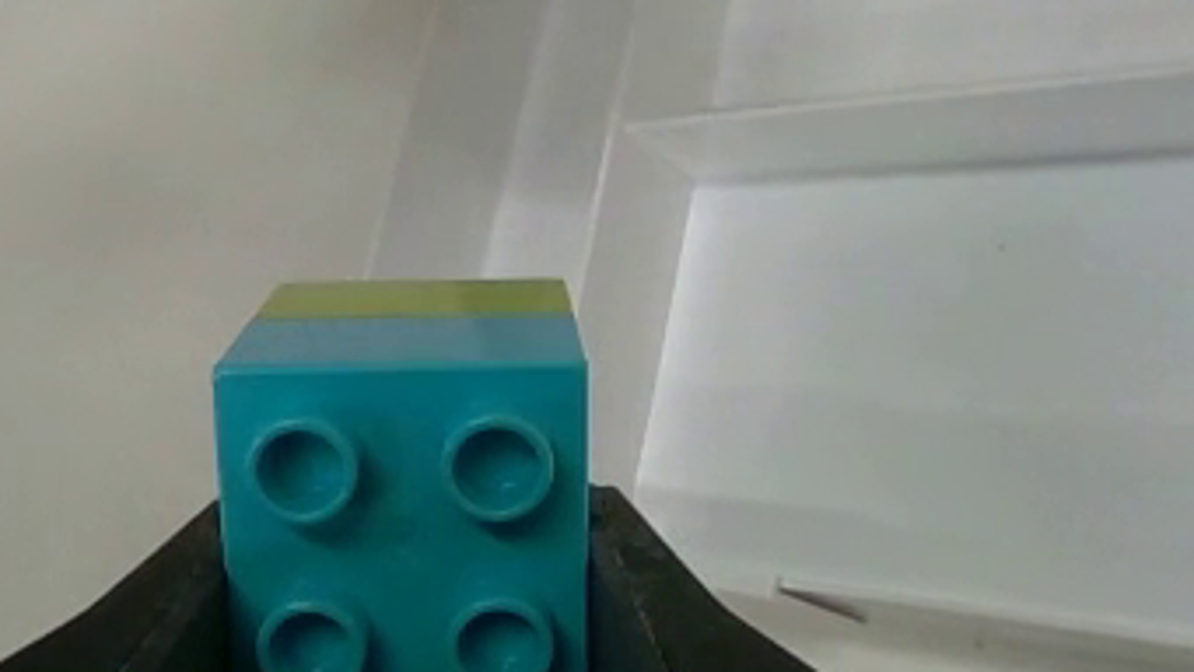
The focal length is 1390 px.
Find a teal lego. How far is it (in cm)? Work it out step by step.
Location: (400, 453)
Endpoints: (222, 500), (586, 500)
Span in pixels = 586 - 222 = 364 px
True span ~ 3.2 cm
Distance = focal length * true span / span in pixels = 1390 * 3.2 / 364 = 12.2 cm
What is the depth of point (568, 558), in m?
0.12
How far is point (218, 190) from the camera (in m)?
0.49
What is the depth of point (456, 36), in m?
0.38
